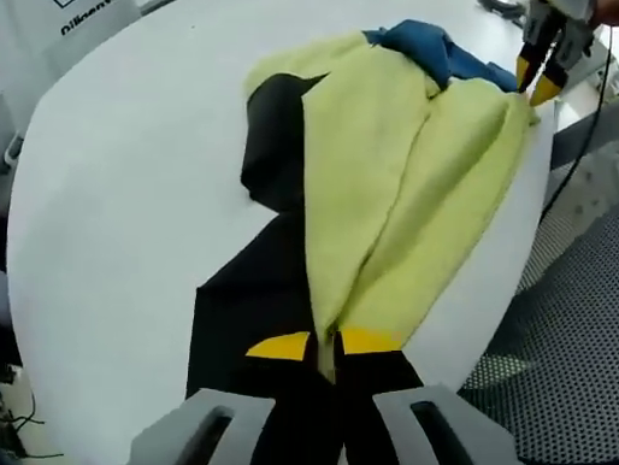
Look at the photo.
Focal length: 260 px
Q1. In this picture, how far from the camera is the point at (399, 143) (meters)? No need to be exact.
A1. About 0.16 meters.

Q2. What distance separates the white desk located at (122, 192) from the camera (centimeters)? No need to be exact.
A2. Somewhere near 18 centimeters.

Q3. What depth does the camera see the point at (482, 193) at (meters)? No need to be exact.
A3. 0.15 meters, roughly.

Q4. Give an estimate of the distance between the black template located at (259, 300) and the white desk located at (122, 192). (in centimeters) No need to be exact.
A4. Around 16 centimeters.

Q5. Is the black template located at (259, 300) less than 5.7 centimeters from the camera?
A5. no

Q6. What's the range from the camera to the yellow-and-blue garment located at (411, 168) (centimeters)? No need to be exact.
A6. Estimated at 16 centimeters.

